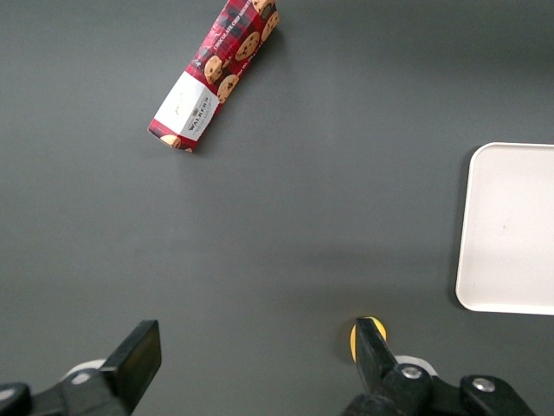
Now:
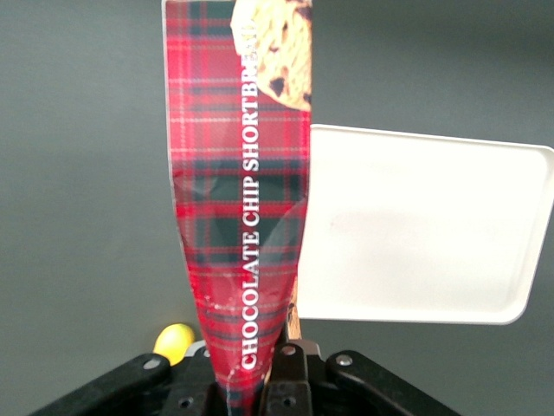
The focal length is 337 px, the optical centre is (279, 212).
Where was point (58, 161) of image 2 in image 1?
[277, 179]
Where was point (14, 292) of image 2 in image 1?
[234, 287]
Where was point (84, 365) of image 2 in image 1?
[283, 353]
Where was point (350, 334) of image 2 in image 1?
[520, 332]
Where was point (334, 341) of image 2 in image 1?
[505, 337]
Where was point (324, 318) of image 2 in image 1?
[495, 315]
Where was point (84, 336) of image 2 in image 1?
[285, 327]
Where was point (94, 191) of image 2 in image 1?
[304, 202]
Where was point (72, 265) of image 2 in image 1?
[281, 265]
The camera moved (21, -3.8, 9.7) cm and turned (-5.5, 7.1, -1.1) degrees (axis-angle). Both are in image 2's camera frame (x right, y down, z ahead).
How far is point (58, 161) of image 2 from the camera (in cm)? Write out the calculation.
In image 1: (277, 179)
Lens distortion: small
Without the rotation = (277, 179) rotated by (5.5, -7.1, 1.1) degrees = (236, 145)
Parallax in x = 236 - 58 = 178 px
Pixels from centre = 236 - 279 = -43 px
Depth = (focal length · move right - pixels from centre · move ahead) / parallax = (337 · 21 - (-43) · 9.7) / 178 = (7077 - (-417.1)) / 178 = 7494.1 / 178 = 42.1 cm
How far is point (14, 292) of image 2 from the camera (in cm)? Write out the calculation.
In image 1: (234, 287)
Lens distortion: small
Without the rotation = (234, 287) rotated by (5.5, -7.1, 1.1) degrees = (191, 254)
Parallax in x = 191 - 14 = 177 px
Pixels from centre = 191 - 279 = -88 px
Depth = (focal length · move right - pixels from centre · move ahead) / parallax = (337 · 21 - (-88) · 9.7) / 177 = (7077 - (-853.6)) / 177 = 7930.6 / 177 = 44.8 cm
